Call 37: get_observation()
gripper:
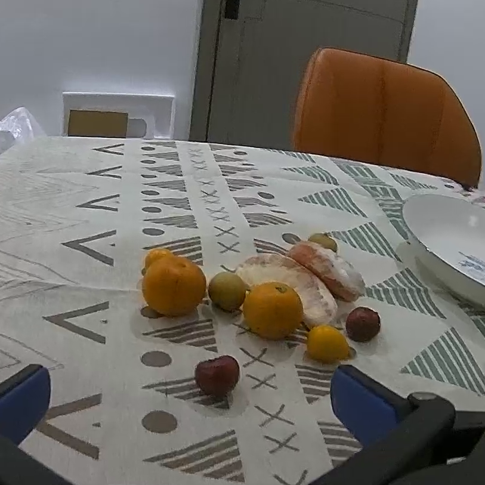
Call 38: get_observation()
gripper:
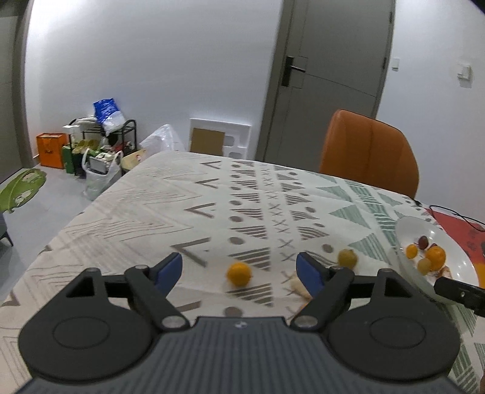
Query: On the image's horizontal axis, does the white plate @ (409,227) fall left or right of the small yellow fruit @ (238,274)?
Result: Right.
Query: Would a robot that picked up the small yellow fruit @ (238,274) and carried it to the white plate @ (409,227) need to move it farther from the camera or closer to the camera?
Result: Farther.
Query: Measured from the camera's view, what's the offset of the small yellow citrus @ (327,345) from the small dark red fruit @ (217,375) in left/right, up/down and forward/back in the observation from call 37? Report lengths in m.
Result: Right 0.069 m / up 0.009 m / forward 0.032 m.
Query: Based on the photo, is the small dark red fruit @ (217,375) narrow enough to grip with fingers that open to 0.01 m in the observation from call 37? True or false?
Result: False.
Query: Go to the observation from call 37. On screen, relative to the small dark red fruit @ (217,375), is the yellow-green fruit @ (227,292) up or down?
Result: Up.
